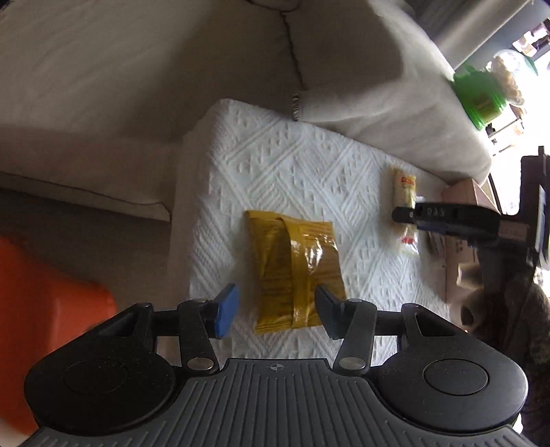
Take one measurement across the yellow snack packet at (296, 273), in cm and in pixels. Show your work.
True size ≈ 9.2 cm
Opposite edges: (292, 218), (301, 327)
Size in the image = √((301 − 292)² + (327 − 218)²) = 109 px
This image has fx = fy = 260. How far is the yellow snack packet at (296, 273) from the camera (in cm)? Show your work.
Distance from the camera = focal length × true size ÷ size in the image = 260 × 9.2 ÷ 109 = 21.9 cm
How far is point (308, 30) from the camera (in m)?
0.445
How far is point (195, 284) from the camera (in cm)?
18.6
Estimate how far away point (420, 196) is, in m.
0.343
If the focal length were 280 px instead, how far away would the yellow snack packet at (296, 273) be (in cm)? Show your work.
Distance from the camera = focal length × true size ÷ size in the image = 280 × 9.2 ÷ 109 = 23.6 cm
